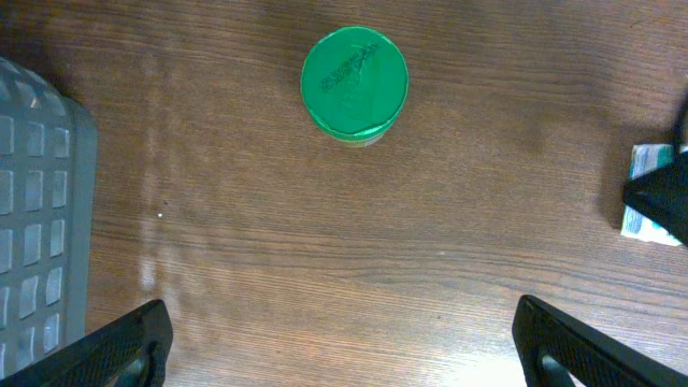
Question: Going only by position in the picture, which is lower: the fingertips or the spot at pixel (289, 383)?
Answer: The spot at pixel (289, 383).

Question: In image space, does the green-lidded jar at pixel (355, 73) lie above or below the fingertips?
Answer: Above.

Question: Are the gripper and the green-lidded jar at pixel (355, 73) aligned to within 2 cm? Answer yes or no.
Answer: No.

